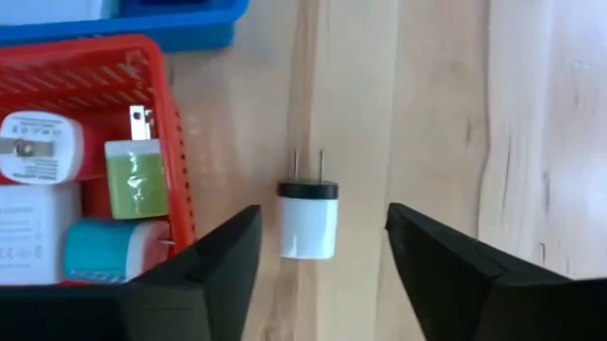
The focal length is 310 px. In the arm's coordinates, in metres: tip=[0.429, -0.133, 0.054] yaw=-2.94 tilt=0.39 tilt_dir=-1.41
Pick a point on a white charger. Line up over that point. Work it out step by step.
White charger: pixel (308, 197)
Spot straight below the gripper: (324, 212)
Error right in the picture ≈ -0.008 m
Error up in the picture ≈ 0.007 m
Picture right, in the arm's axes = (cos(yaw), sin(yaw)) = (cos(-2.94), sin(-2.94)) = (-0.980, -0.200)
Picture up, in the arm's axes = (-sin(yaw), cos(yaw)) = (0.200, -0.980)
Move = error right · picture right + error up · picture up = -0.008 · (-0.980, -0.200) + 0.007 · (0.200, -0.980) = (0.009, -0.005) m
Target = tip + move = (0.429, -0.133) + (0.009, -0.005) = (0.438, -0.138) m
Distance to move = √(0.009² + (-0.005)²) = 0.010 m
Already lined up (within 0.02 m)? 0.010 < 0.02, so yes
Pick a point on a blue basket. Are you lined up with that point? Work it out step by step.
Blue basket: pixel (191, 27)
Spot straight below the gripper: (324, 212)
Error right in the picture ≈ -0.053 m
Error up in the picture ≈ 0.072 m
Picture right, in the arm's axes = (cos(yaw), sin(yaw)) = (cos(-2.94), sin(-2.94)) = (-0.980, -0.200)
Picture up, in the arm's axes = (-sin(yaw), cos(yaw)) = (0.200, -0.980)
Move = error right · picture right + error up · picture up = -0.053 · (-0.980, -0.200) + 0.072 · (0.200, -0.980) = (0.066, -0.060) m
Target = tip + move = (0.429, -0.133) + (0.066, -0.060) = (0.495, -0.193) m
Distance to move = √(0.066² + (-0.060)²) = 0.089 m
Lined up (within 0.02 m)? 0.089 ≥ 0.02, so no
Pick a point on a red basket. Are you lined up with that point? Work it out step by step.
Red basket: pixel (79, 79)
Spot straight below the gripper: (324, 212)
Error right in the picture ≈ -0.103 m
Error up in the picture ≈ 0.057 m
Picture right, in the arm's axes = (cos(yaw), sin(yaw)) = (cos(-2.94), sin(-2.94)) = (-0.980, -0.200)
Picture up, in the arm's axes = (-sin(yaw), cos(yaw)) = (0.200, -0.980)
Move = error right · picture right + error up · picture up = -0.103 · (-0.980, -0.200) + 0.057 · (0.200, -0.980) = (0.112, -0.035) m
Target = tip + move = (0.429, -0.133) + (0.112, -0.035) = (0.541, -0.168) m
Distance to move = √(0.112² + (-0.035)²) = 0.117 m
Lined up (within 0.02 m)? 0.117 ≥ 0.02, so no
